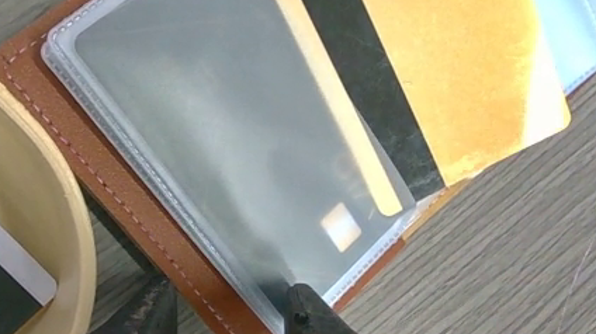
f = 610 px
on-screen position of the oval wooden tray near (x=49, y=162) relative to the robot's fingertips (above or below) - above
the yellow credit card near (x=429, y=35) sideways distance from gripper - right 2 in
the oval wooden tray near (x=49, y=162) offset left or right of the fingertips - left 1 in
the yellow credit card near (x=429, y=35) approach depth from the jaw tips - 2 in
